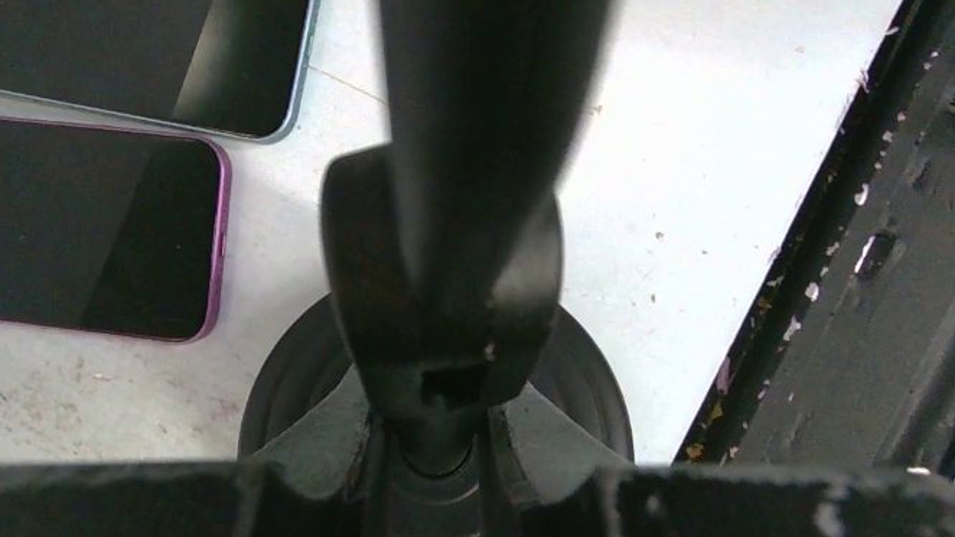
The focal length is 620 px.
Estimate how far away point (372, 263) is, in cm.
6.4
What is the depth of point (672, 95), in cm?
19.8
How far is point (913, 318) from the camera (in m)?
0.19
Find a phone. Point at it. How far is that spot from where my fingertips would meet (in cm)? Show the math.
Where the fingertips would meet: at (442, 342), depth ~ 14.9 cm
Phone: at (18, 220), depth ~ 21.4 cm
Ahead = object depth - fingertip depth = 21.4 - 14.9 = 6.5 cm
Right of the fingertips ~ -14.9 cm
Down from the fingertips ~ -3.4 cm
Straight-line distance = sqrt(ahead**2 + right**2 + down**2) = sqrt(6.5**2 + (-14.9)**2 + (-3.4)**2) = 16.6 cm
